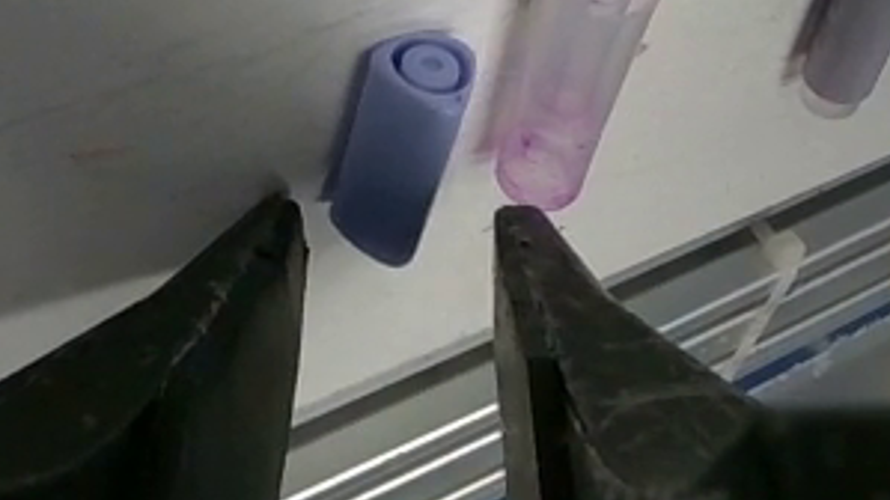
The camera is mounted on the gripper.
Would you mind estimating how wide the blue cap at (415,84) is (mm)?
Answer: 12
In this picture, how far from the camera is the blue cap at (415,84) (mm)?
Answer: 131
